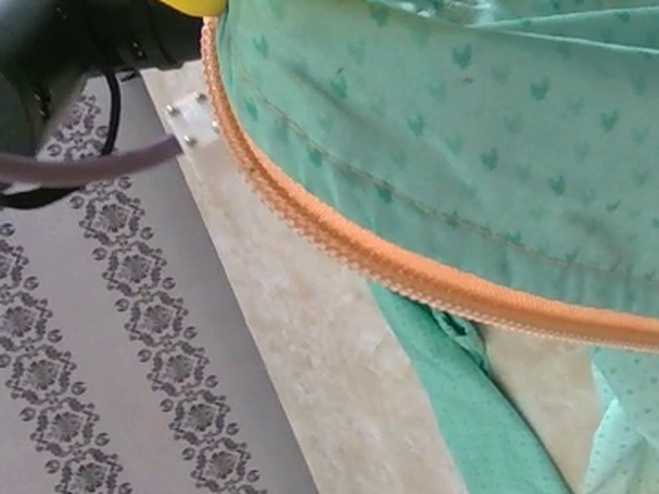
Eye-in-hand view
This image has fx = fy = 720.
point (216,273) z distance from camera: 0.797m.
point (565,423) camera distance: 0.397m.
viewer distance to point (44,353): 0.707m.
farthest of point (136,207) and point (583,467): Point (136,207).
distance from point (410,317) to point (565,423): 0.098m.
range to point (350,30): 0.081m.
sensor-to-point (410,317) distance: 0.424m.
